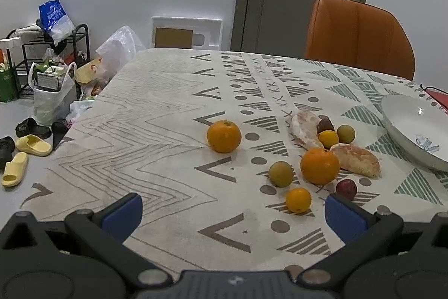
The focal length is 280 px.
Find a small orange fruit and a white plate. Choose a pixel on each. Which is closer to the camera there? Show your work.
Small orange fruit: pixel (224, 136), depth ≈ 31.6 cm
White plate: pixel (420, 128), depth ≈ 43.4 cm
Compare the depths: 31.6 < 43.4
Closer to the camera: small orange fruit
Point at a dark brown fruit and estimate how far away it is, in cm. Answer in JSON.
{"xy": [324, 124], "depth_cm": 37.4}
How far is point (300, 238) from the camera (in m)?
0.23
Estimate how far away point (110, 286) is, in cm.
5.2
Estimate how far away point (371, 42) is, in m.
0.90
